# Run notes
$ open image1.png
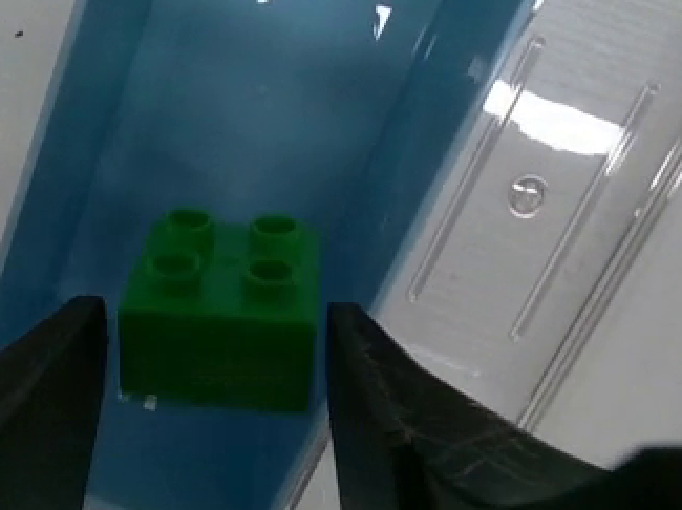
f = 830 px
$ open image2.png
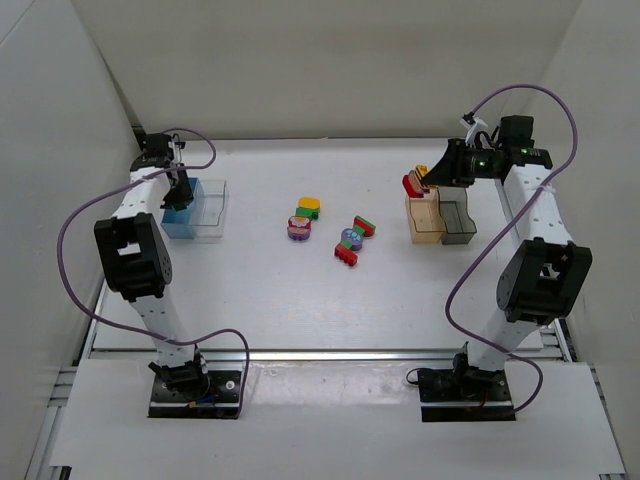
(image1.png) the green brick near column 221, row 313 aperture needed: 3.0 cm
